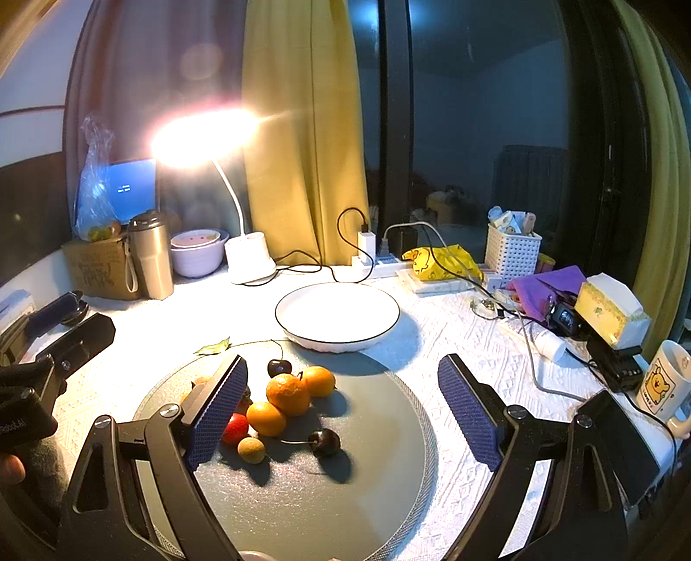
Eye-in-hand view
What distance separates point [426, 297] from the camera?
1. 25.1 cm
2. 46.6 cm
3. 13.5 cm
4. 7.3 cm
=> 2. 46.6 cm
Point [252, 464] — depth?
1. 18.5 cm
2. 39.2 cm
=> 1. 18.5 cm
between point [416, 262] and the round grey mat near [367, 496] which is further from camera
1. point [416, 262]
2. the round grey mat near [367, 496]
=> 1. point [416, 262]
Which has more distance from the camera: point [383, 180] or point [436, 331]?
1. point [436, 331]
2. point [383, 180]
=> 2. point [383, 180]
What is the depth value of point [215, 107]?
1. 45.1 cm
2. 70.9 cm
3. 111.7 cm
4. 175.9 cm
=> 1. 45.1 cm
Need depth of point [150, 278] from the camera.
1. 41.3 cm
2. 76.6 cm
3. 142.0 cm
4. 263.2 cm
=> 1. 41.3 cm
